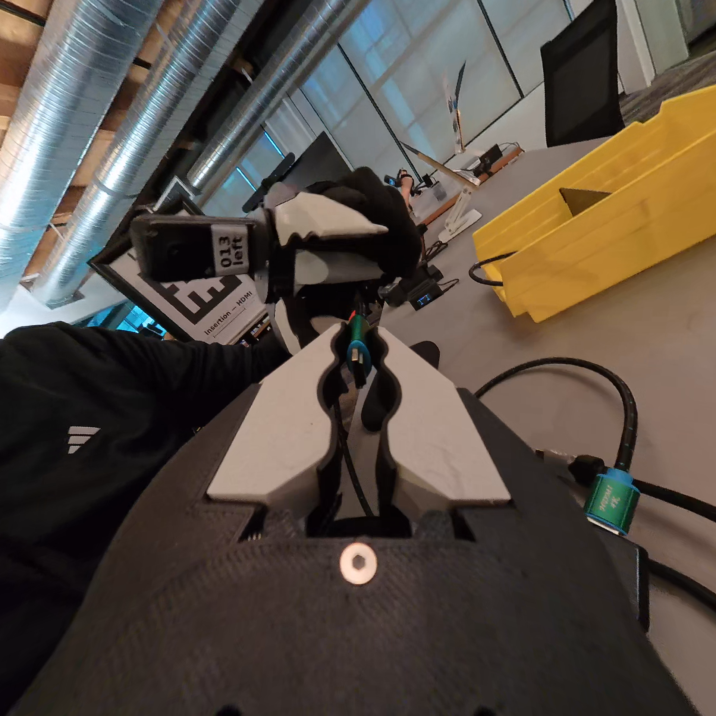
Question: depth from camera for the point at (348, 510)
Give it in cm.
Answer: Looking through the camera, the point at (348, 510) is about 35.6 cm away.

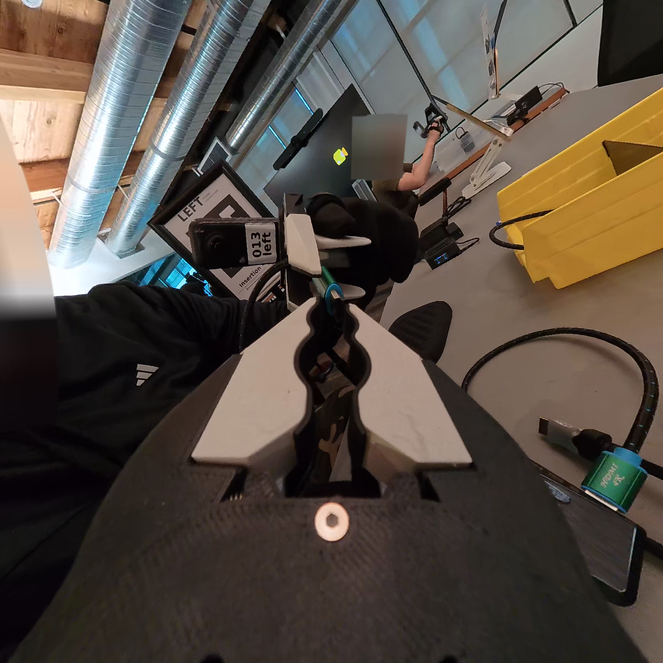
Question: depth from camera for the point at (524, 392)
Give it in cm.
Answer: Looking through the camera, the point at (524, 392) is about 28.0 cm away.

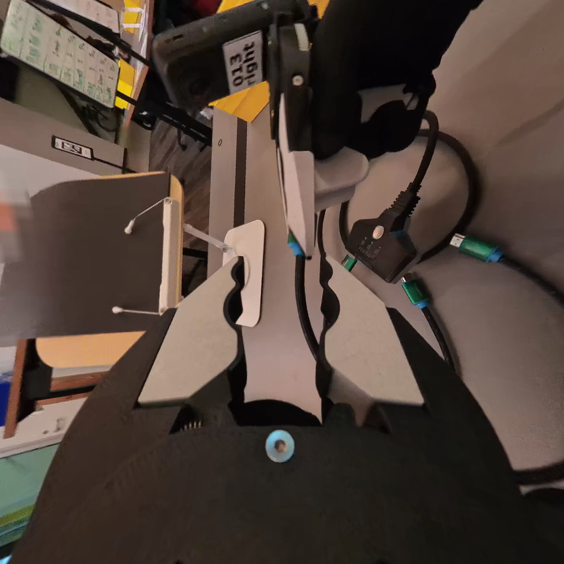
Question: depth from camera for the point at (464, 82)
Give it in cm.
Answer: Looking through the camera, the point at (464, 82) is about 25.2 cm away.

